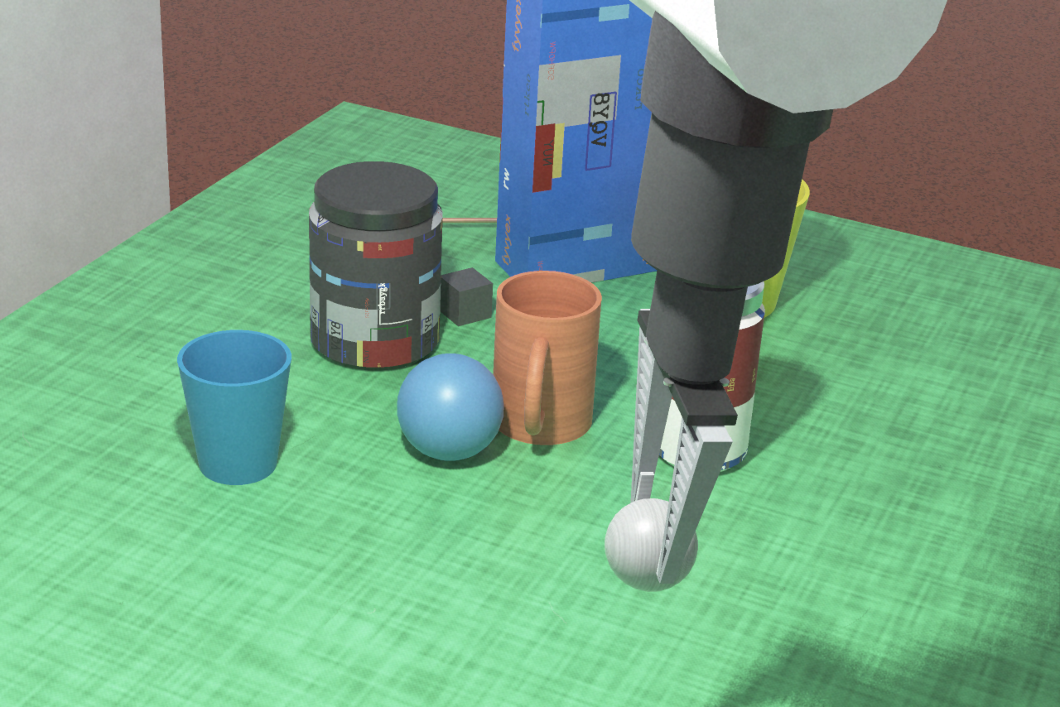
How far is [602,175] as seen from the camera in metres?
1.358

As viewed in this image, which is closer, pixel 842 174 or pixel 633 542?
pixel 633 542

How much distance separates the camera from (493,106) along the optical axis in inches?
160.77

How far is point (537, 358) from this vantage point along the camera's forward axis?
3.754ft

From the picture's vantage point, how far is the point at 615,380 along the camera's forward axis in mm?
1278

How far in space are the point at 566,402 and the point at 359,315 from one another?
15.7cm

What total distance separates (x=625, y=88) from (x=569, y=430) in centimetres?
27.2

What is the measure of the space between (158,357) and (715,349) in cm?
59.0

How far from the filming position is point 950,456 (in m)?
1.214

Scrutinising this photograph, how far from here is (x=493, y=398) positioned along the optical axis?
45.45 inches

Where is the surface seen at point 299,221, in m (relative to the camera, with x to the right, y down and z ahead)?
(-0.180, -0.103, 1.467)

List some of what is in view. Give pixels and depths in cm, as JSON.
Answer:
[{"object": "jar", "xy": [375, 265], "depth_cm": 122.7}, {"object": "mug", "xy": [546, 355], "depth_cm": 117.0}]

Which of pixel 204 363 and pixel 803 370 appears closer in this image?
pixel 204 363

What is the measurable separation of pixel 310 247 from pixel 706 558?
34.8 centimetres

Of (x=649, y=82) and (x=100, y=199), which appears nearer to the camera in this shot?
(x=649, y=82)

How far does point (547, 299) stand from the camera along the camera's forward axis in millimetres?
1222

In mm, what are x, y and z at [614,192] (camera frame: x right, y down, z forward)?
(61, -117, 1370)

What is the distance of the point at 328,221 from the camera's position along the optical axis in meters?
1.231
